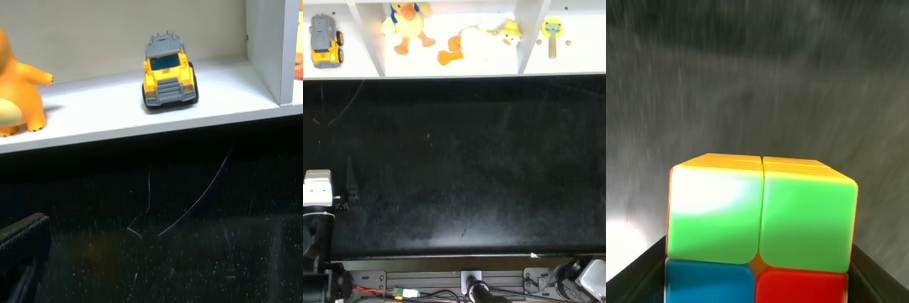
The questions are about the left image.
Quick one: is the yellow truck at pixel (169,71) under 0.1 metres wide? yes
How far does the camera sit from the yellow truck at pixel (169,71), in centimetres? 30.6
